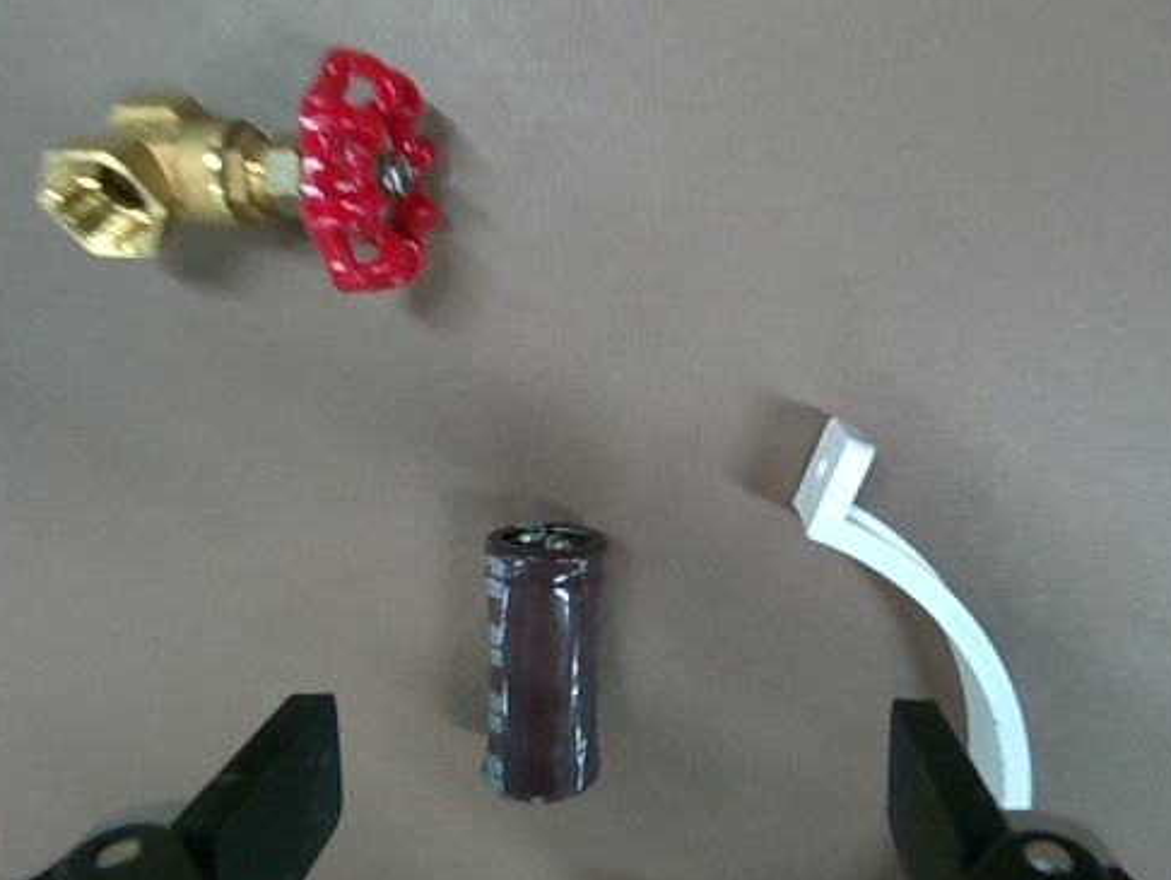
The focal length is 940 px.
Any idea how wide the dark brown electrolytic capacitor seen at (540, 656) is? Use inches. Approximately 1.0 inches.
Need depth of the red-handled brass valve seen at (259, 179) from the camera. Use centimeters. 19.6 centimeters.
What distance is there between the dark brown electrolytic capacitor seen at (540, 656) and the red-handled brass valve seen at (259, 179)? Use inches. Best guess: 4.8 inches.
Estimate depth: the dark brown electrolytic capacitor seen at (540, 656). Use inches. Roughly 8.6 inches.
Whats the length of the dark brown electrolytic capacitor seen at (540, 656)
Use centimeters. 6.7 centimeters or so.
